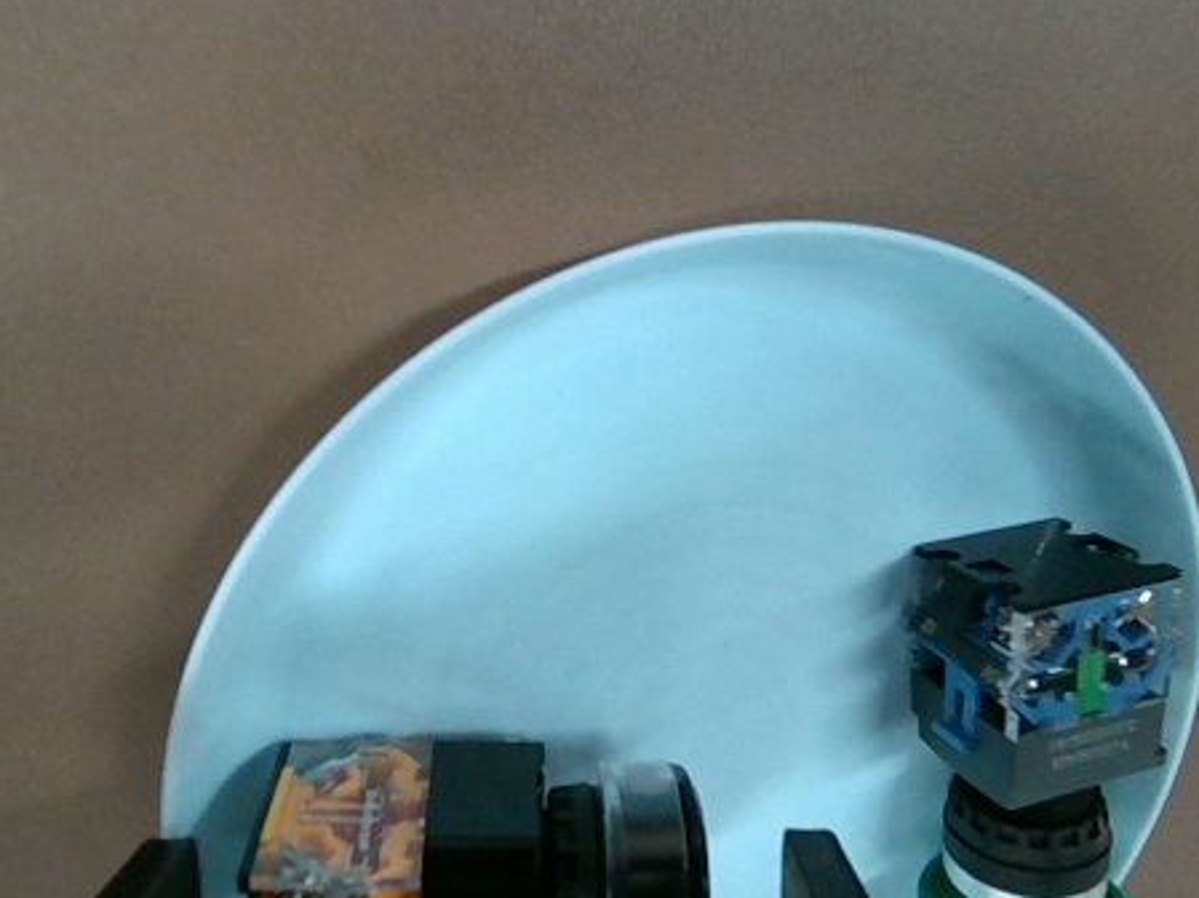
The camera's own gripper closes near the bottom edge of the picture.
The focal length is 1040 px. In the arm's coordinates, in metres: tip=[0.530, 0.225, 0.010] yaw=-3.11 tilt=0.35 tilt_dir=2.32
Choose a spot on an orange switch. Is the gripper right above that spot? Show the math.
Orange switch: at (399, 877)
Going straight down, the gripper lands at: (496, 857)
Offset right in the picture ≈ -0.016 m
Offset up in the picture ≈ 0.012 m
Picture right, in the arm's axes = (cos(yaw), sin(yaw)) = (cos(-3.11), sin(-3.11)) = (-1.000, -0.032)
Picture up, in the arm's axes = (-sin(yaw), cos(yaw)) = (0.032, -1.000)
Move = offset right * picture right + offset up * picture up = -0.016 * (-1.000, -0.032) + 0.012 * (0.032, -1.000) = (0.016, -0.011) m
New position = tip + move = (0.530, 0.225) + (0.016, -0.011) = (0.546, 0.214) m
Distance to move = sqrt(0.016^2 + (-0.011)^2) = 0.019 m
Lined up (within 0.02 m)? 0.019 < 0.02, so yes
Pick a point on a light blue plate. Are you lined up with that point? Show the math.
Light blue plate: at (690, 482)
Going straight down, the gripper lands at: (496, 857)
Offset right in the picture ≈ 0.039 m
Offset up in the picture ≈ 0.053 m
Picture right, in the arm's axes = (cos(yaw), sin(yaw)) = (cos(-3.11), sin(-3.11)) = (-1.000, -0.032)
Picture up, in the arm's axes = (-sin(yaw), cos(yaw)) = (0.032, -1.000)
Move = offset right * picture right + offset up * picture up = 0.039 * (-1.000, -0.032) + 0.053 * (0.032, -1.000) = (-0.037, -0.054) m
New position = tip + move = (0.530, 0.225) + (-0.037, -0.054) = (0.493, 0.171) m
Distance to move = sqrt((-0.037)^2 + (-0.054)^2) = 0.065 m
Lined up (within 0.02 m)? 0.065 >= 0.02, so no
